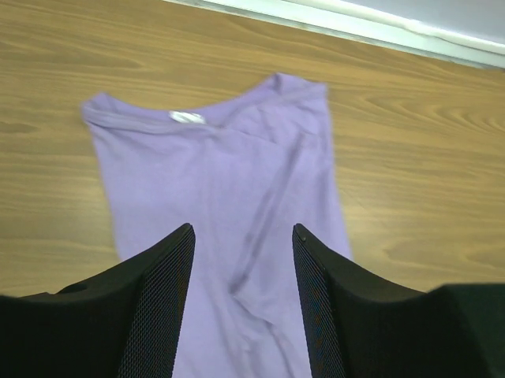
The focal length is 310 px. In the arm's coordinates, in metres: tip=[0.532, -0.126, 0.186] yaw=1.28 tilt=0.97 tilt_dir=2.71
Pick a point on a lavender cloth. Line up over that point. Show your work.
Lavender cloth: pixel (248, 173)
Going straight down, the gripper lands at: (216, 220)
Offset right in the picture ≈ 0.033 m
Offset up in the picture ≈ 0.047 m
Picture right, in the arm's axes = (cos(yaw), sin(yaw)) = (cos(1.28), sin(1.28)) = (0.287, 0.958)
Picture up, in the arm's axes = (-sin(yaw), cos(yaw)) = (-0.958, 0.287)
Move = offset right · picture right + offset up · picture up = 0.033 · (0.287, 0.958) + 0.047 · (-0.958, 0.287) = (-0.036, 0.045) m
Target = tip + move = (0.532, -0.126) + (-0.036, 0.045) = (0.496, -0.081) m
Distance to move = √((-0.036)² + 0.045²) = 0.058 m
Lined up to begin with (within 0.02 m)? 0.058 ≥ 0.02, so no
